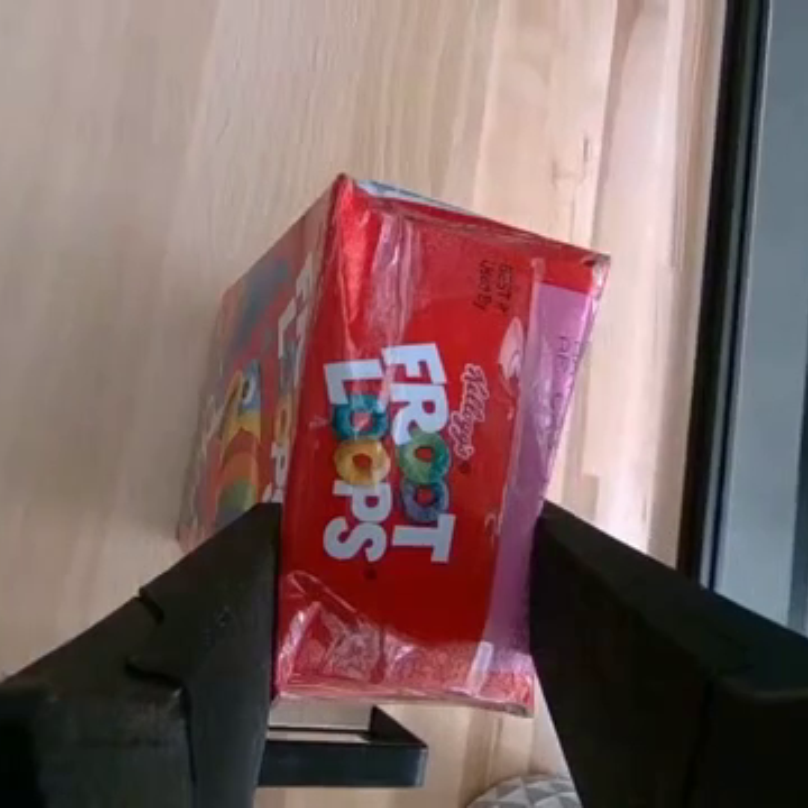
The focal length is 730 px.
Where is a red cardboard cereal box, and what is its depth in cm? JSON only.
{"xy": [405, 322], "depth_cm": 9.5}
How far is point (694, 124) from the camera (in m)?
0.497
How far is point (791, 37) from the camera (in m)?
1.752
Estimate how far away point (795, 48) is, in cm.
177.0
